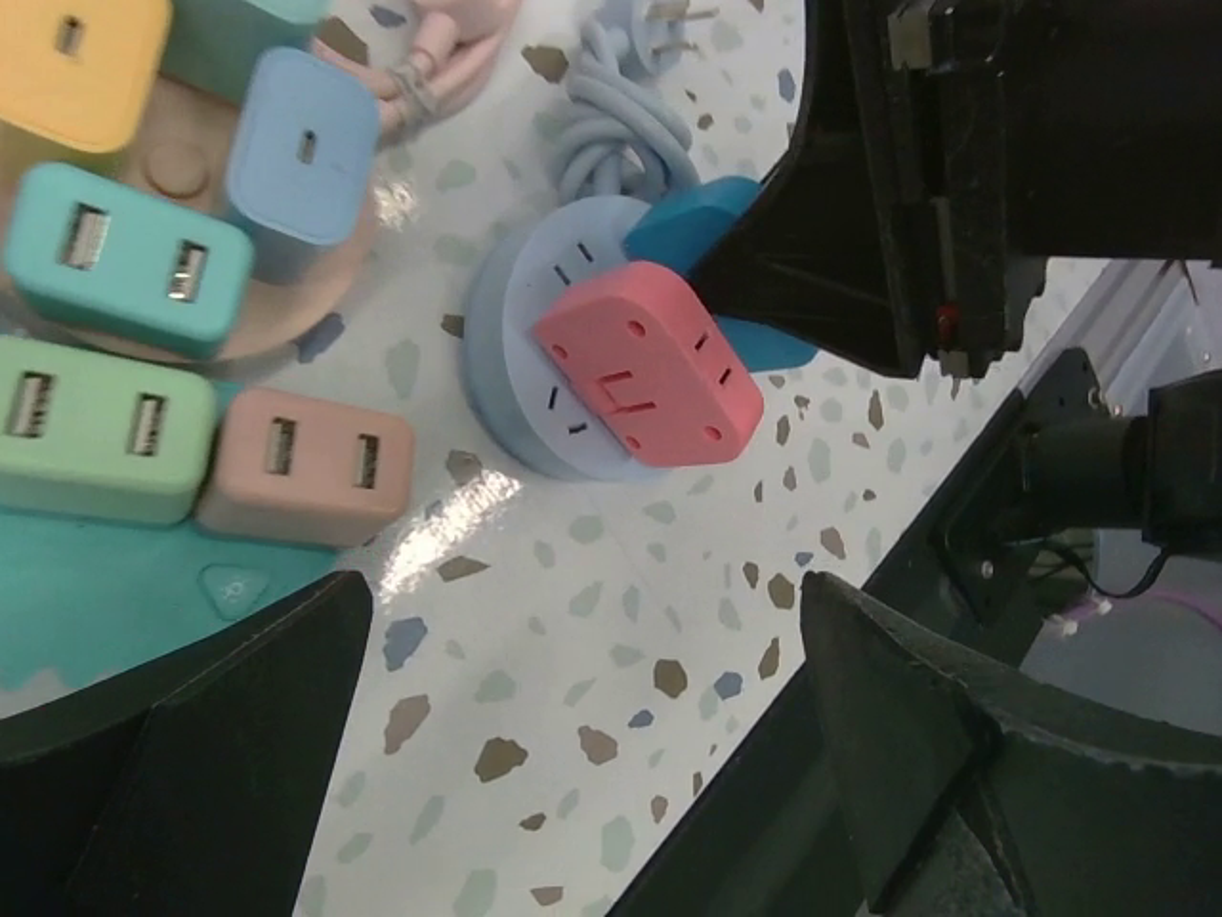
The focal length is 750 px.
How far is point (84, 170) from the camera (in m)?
0.140
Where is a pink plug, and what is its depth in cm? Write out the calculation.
Pixel: (640, 373)
Edges: (590, 282), (720, 464)
Apparent span = sqrt((720 - 590)**2 + (464 - 282)**2) = 224 px
Real span ~ 6.8 cm
Depth = focal length * real span / apparent span = 750 * 6.8 / 224 = 22.8 cm
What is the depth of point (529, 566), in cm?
27.1
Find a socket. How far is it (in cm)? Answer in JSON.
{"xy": [516, 344], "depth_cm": 23.3}
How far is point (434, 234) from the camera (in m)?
0.256
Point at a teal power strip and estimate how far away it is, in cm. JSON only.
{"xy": [77, 593], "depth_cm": 16.4}
